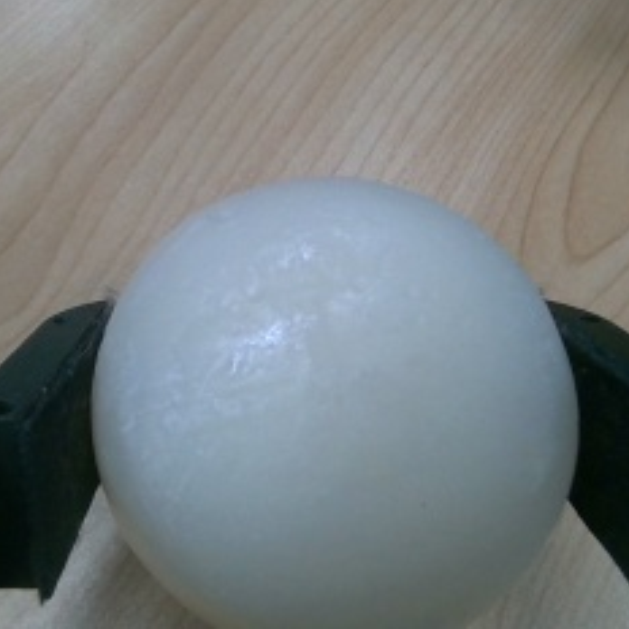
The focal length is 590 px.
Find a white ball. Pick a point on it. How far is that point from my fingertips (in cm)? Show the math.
Where the fingertips would meet: pixel (308, 343), depth ≈ 11.4 cm
White ball: pixel (334, 399), depth ≈ 6.6 cm
Forward = object depth − fingertip depth = 6.6 − 11.4 = -4.8 cm
Right of the fingertips ≈ -0.1 cm
Down from the fingertips ≈ 0.3 cm
Distance = √(forward² + right² + down²) = √((-4.8)² + (-0.1)² + 0.3²) = 4.8 cm
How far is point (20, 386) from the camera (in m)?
0.072
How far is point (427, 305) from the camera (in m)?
0.070
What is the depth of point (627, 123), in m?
0.148
